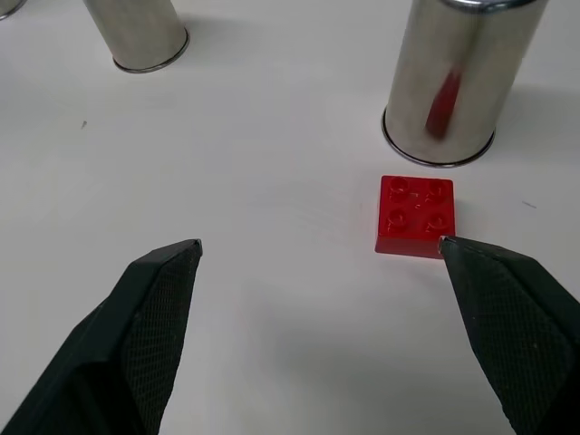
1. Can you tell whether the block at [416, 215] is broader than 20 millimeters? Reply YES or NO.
YES
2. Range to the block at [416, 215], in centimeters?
Around 15.6 centimeters
